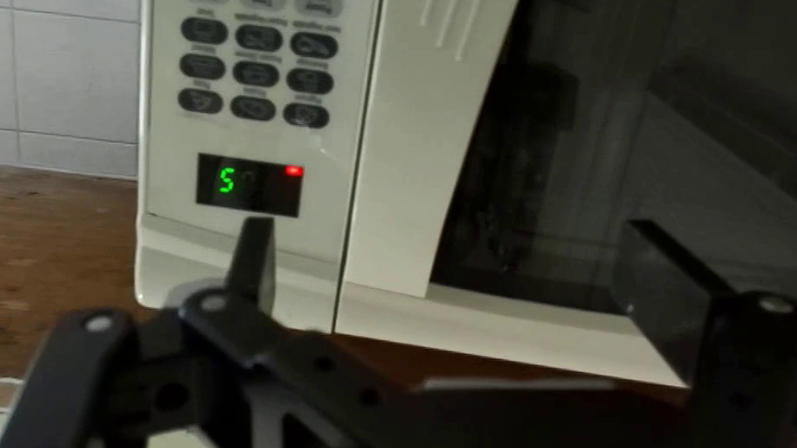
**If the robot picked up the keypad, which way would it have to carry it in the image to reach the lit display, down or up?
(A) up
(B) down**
B

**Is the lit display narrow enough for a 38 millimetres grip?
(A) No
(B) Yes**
B

